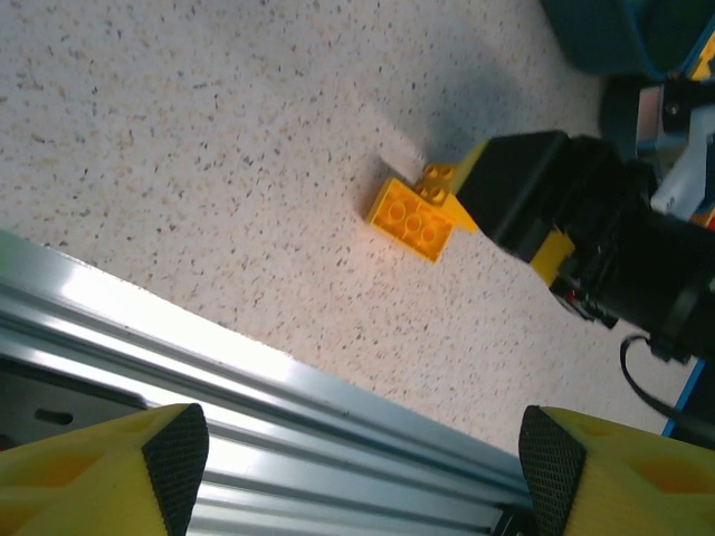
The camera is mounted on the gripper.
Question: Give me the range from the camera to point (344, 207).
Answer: 275 mm

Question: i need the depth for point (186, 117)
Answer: 214 mm

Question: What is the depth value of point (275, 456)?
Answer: 292 mm

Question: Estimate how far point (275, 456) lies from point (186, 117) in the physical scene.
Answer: 218 mm

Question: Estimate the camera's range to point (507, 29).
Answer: 314 mm

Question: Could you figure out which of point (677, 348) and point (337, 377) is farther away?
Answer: point (337, 377)

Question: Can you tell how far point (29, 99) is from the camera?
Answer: 180 mm

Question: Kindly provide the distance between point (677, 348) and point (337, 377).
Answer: 198 mm

